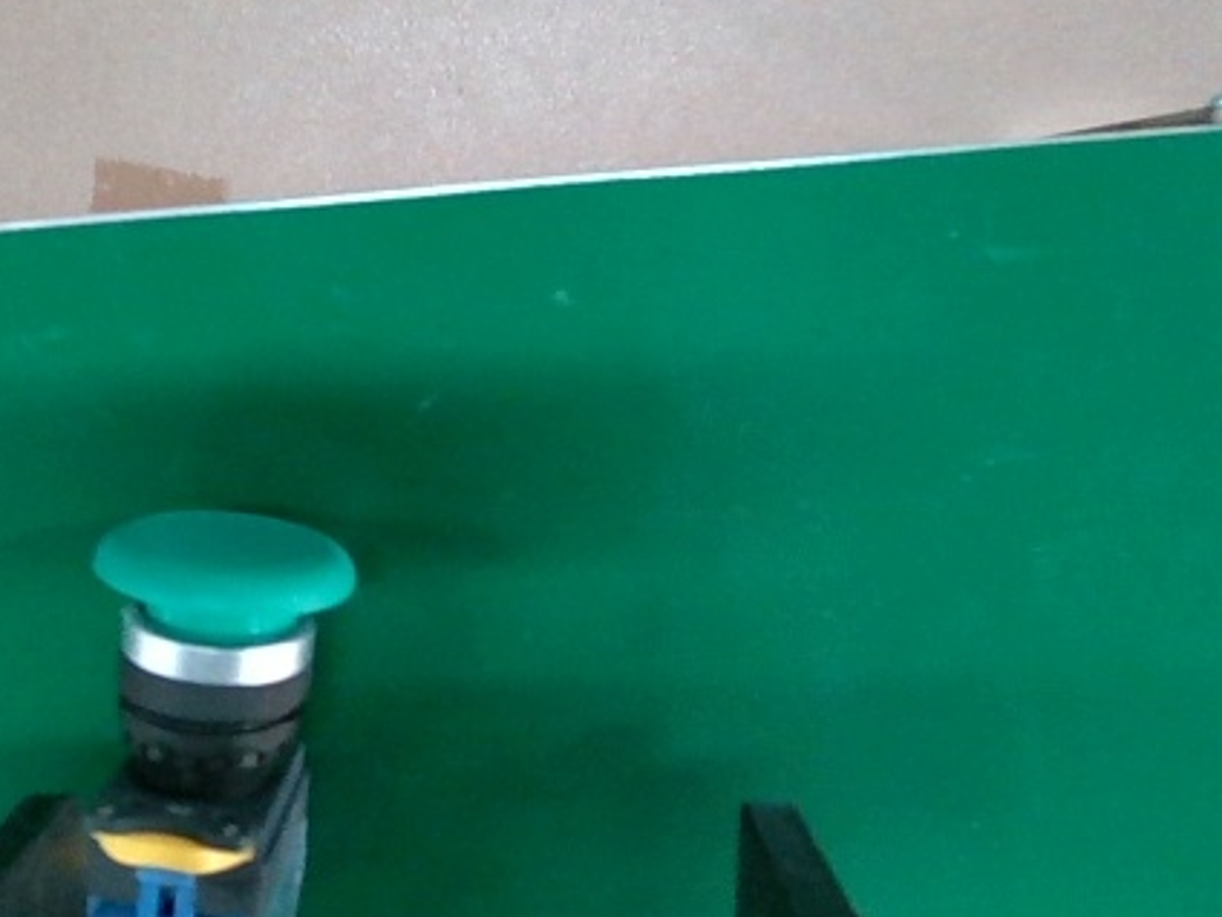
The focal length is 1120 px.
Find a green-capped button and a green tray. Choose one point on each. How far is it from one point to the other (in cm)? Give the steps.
Green-capped button: pixel (214, 578), depth ≈ 17.0 cm
Green tray: pixel (932, 500), depth ≈ 18.6 cm
Offset in the image plane ≈ 11.6 cm
Depth offset = 18.6 − 17.0 = 1.6 cm
Straight-line distance = √(offset in the image plane² + depth offset²) = √(11.6² + 1.6²) = 11.7 cm
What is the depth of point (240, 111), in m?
0.241
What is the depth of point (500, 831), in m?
0.194
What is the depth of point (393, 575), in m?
0.186
